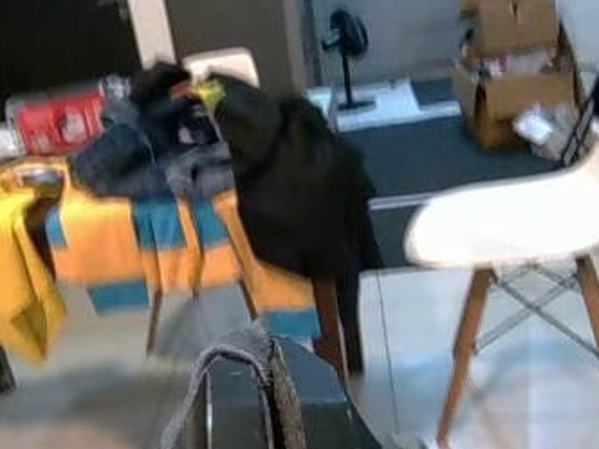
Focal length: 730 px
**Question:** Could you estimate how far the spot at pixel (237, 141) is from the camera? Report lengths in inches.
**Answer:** The spot at pixel (237, 141) appears at a camera distance of 39.6 in.

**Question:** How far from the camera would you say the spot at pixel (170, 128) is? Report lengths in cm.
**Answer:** Along the camera's viewing axis, the spot at pixel (170, 128) is 107.3 cm out.

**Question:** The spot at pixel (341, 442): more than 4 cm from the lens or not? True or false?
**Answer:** True.

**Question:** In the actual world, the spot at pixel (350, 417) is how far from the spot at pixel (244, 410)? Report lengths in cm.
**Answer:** A string stretched from the spot at pixel (350, 417) to the spot at pixel (244, 410) would measure 1.2 cm.

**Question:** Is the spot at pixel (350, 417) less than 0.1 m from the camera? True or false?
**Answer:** True.

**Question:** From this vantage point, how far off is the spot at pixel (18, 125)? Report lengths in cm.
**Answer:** The range from the camera to the spot at pixel (18, 125) is 128.6 cm.

